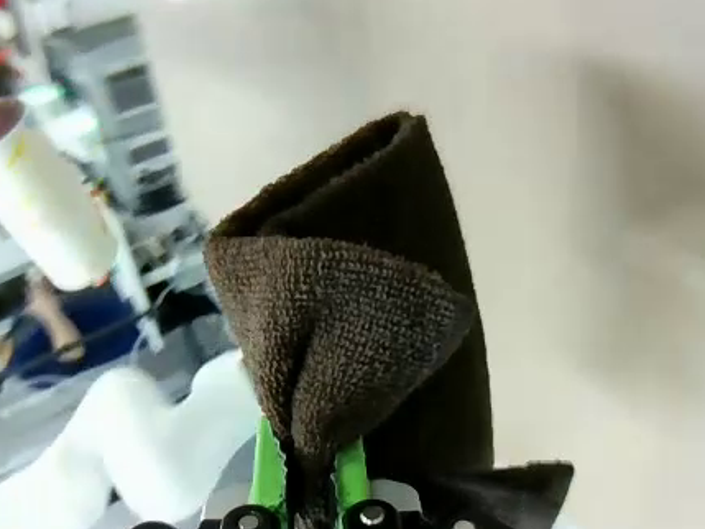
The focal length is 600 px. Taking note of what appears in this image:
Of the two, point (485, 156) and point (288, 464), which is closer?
point (288, 464)

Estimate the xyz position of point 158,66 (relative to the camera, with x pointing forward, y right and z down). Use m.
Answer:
(0.693, -0.238, -0.250)

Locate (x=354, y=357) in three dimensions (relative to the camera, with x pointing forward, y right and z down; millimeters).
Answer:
(121, 0, 19)

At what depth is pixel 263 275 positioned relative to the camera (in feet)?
0.405

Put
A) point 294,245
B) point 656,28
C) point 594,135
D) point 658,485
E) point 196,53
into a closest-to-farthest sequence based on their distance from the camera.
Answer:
point 294,245 → point 656,28 → point 594,135 → point 658,485 → point 196,53

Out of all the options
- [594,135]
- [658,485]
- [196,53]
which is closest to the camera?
[594,135]

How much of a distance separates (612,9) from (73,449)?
70.6 cm

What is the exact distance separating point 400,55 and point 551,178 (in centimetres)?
11.6

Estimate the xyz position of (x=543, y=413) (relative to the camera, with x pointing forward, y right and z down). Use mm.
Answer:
(353, 120, 91)

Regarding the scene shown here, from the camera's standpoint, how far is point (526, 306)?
1.085 feet

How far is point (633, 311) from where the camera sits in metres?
0.265

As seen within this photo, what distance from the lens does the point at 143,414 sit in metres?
0.654

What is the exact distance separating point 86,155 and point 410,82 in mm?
1934

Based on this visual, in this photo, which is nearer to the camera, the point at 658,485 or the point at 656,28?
the point at 656,28

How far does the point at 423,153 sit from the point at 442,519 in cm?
8.1

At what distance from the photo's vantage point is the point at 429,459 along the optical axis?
0.480 feet

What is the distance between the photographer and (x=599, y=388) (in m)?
0.304

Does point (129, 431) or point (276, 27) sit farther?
point (129, 431)

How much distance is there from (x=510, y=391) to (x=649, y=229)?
16.8cm

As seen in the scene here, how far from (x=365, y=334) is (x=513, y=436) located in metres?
0.310

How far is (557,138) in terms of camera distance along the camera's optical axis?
0.264 meters

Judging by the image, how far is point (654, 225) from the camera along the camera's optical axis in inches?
9.33

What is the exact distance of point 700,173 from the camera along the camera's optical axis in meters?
0.208
